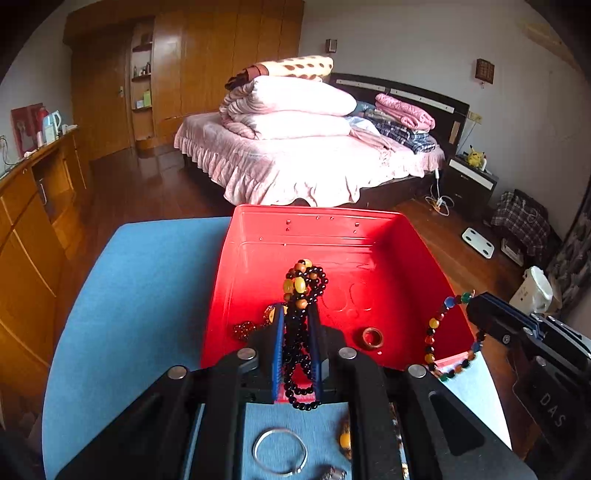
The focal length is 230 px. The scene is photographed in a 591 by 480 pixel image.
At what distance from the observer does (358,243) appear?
0.34 meters

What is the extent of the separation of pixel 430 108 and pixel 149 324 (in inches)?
102.61

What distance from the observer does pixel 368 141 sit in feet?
3.86

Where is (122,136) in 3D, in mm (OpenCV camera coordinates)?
(-2550, -1693, 2274)

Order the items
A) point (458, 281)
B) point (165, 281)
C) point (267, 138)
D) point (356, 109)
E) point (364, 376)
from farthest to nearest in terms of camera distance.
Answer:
point (356, 109), point (458, 281), point (267, 138), point (165, 281), point (364, 376)

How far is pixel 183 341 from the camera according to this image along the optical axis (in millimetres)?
206

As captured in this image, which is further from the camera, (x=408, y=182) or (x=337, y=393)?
(x=408, y=182)

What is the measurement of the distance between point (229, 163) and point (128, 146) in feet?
9.37

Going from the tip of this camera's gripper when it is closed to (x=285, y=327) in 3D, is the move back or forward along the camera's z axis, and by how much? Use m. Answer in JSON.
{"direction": "back", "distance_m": 0.021}

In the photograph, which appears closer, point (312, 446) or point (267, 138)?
point (312, 446)

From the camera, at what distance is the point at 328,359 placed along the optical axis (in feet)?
0.25

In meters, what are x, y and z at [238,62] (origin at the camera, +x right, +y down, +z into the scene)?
(-0.798, -2.650, 2.270)

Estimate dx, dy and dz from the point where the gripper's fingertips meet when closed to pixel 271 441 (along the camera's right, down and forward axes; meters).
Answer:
(-0.021, 0.129, 0.013)

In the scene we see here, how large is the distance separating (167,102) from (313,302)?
3.27 metres

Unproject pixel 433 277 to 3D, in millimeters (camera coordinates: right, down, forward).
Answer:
(166, 31, 236)

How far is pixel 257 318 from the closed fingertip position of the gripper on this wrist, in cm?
12.3

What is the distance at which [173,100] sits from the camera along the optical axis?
2.15 meters

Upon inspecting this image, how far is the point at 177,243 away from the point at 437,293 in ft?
1.20

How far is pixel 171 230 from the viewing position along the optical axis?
0.34 metres

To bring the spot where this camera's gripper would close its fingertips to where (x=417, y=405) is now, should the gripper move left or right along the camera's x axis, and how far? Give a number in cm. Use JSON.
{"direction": "right", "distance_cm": 3.5}

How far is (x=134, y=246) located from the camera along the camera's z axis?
0.30 m

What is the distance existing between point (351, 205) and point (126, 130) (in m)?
3.34

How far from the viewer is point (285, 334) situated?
10.9 cm

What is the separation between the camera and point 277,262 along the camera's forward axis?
1.007 ft

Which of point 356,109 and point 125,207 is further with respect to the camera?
point 356,109

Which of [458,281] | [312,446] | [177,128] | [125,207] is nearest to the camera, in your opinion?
[312,446]

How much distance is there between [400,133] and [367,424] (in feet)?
5.68
